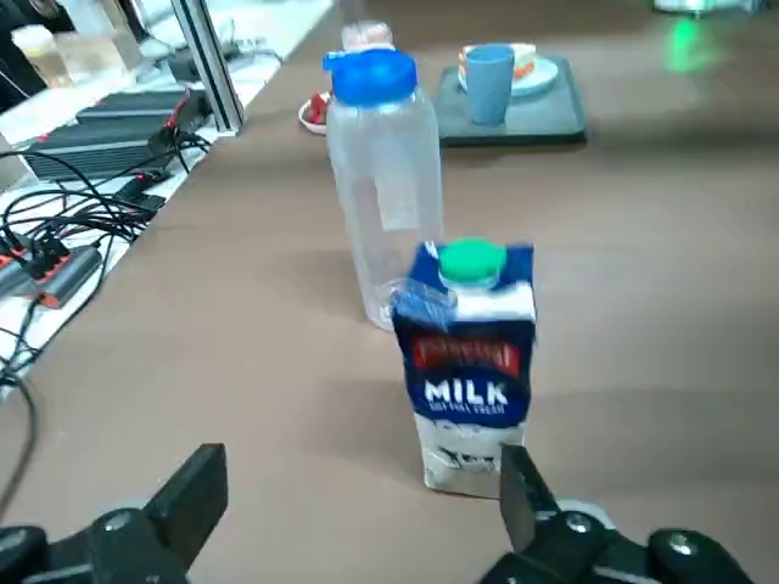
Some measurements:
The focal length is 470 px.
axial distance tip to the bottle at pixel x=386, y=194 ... 241mm
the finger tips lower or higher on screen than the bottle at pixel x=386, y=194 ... Lower
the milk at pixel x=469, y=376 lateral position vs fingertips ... Right 49mm
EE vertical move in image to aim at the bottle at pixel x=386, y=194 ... Up
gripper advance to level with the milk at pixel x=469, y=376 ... 107mm
